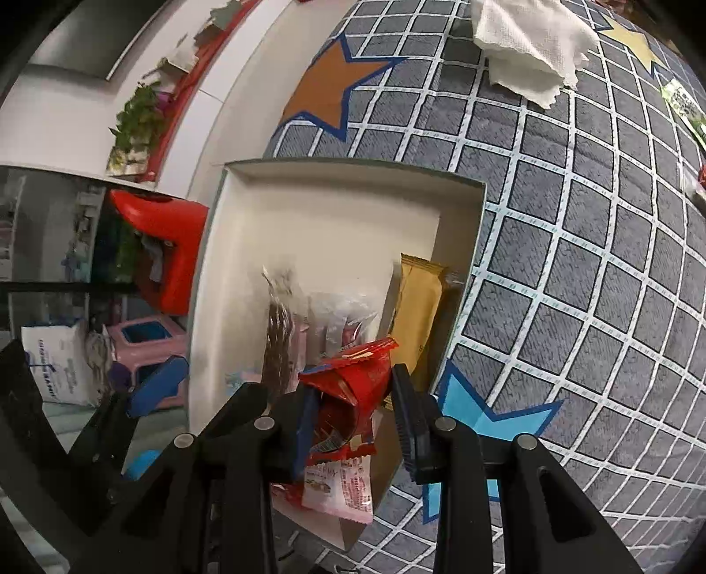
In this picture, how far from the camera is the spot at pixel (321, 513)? 7.9 inches.
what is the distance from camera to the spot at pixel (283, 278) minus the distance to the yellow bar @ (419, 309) 2.4 inches.
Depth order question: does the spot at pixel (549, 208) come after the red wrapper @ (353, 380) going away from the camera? Yes.
